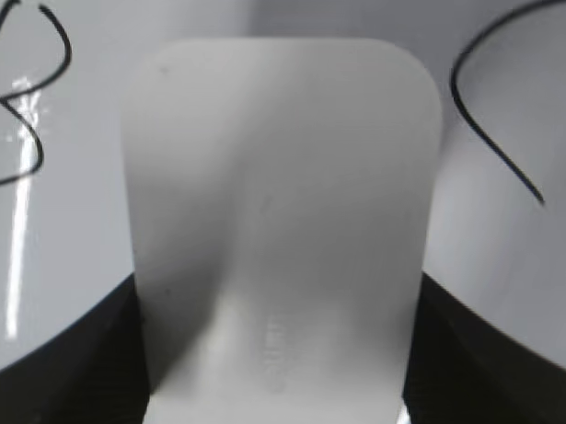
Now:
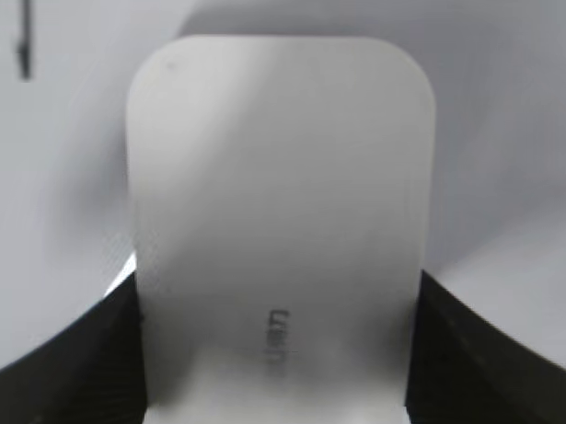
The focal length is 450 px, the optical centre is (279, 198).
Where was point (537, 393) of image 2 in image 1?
on the gripper
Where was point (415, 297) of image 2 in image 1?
on the gripper
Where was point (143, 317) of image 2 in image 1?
on the gripper
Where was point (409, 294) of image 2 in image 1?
on the gripper
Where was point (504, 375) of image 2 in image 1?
on the gripper
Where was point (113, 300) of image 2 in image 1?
on the gripper
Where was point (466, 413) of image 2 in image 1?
on the gripper
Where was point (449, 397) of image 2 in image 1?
on the gripper
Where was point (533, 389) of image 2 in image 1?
on the gripper
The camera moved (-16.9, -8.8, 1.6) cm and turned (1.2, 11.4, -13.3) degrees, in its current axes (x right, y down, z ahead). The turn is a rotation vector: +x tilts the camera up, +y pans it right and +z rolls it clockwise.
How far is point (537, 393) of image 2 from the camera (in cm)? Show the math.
Same point in image 1: it moves with the camera, so can't triangulate
Estimated depth ≈ 6.5 cm
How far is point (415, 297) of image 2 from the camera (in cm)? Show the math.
Same point in image 1: it moves with the camera, so can't triangulate
Estimated depth ≈ 10.0 cm
